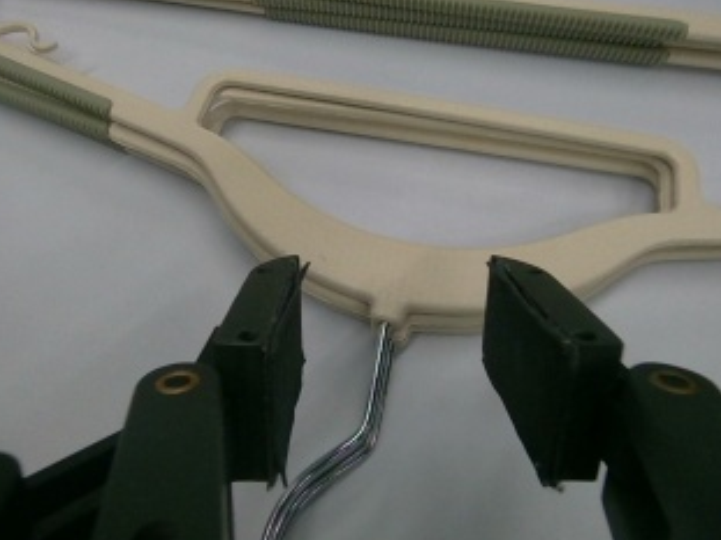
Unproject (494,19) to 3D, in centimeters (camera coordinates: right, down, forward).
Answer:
(4.9, -9.1, 18.4)

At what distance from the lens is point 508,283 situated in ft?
0.299

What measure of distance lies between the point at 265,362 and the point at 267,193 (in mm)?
87

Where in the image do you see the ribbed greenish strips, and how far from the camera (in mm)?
[467, 15], 185 mm

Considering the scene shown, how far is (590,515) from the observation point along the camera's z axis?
119mm

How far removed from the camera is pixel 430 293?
0.140 metres

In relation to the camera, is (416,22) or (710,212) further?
(416,22)

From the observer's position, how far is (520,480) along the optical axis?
0.408ft

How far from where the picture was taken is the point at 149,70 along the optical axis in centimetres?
18.7

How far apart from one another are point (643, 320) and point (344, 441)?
89 mm

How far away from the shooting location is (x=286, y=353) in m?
0.083

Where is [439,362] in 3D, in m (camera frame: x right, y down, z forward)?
(0.021, 0.025, 0.137)

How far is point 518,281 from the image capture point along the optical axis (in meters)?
0.091

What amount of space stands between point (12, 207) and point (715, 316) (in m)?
0.216

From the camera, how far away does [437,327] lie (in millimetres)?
140

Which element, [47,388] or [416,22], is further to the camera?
[416,22]

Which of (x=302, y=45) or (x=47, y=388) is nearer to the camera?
(x=47, y=388)
